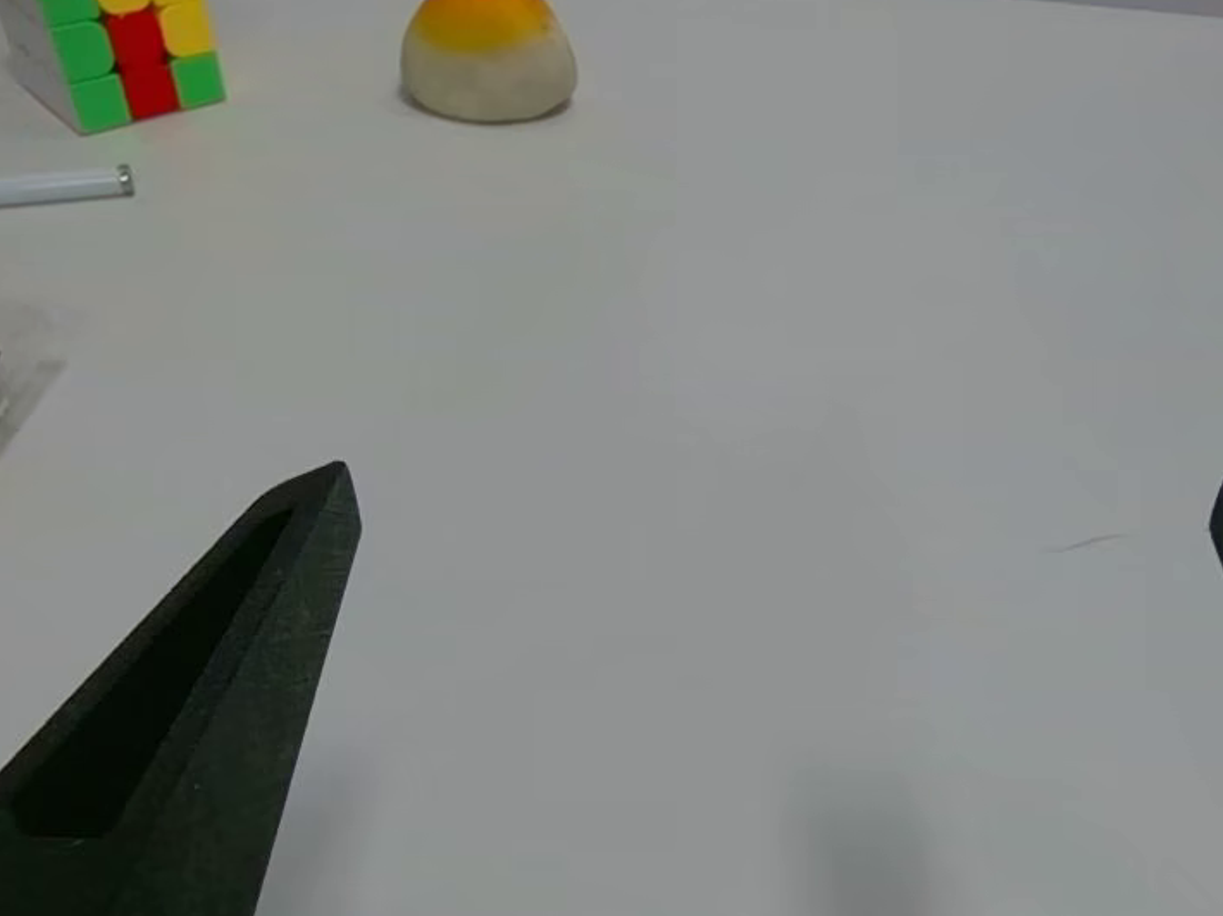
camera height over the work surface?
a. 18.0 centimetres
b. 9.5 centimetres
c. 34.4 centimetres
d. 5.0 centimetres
a
